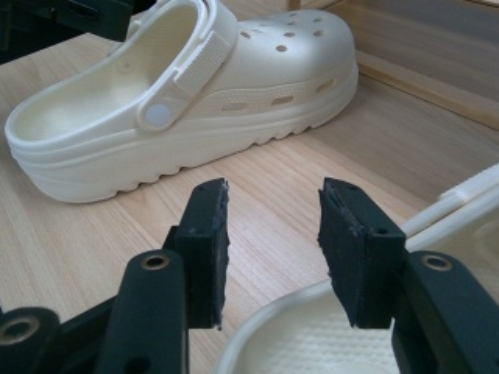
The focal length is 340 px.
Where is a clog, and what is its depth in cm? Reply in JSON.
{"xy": [215, 83], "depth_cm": 21.5}
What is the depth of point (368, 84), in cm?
30.7
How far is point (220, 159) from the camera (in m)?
0.257
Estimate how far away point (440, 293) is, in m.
0.060
